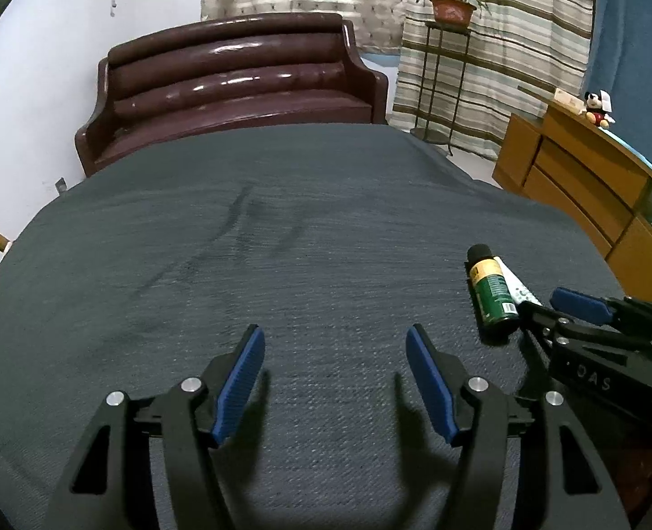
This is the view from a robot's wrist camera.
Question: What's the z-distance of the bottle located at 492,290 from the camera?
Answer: approx. 0.152 metres

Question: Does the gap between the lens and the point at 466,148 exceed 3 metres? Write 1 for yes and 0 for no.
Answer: 0

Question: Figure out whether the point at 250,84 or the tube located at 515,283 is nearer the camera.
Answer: the tube located at 515,283

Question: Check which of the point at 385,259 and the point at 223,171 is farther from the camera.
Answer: the point at 223,171

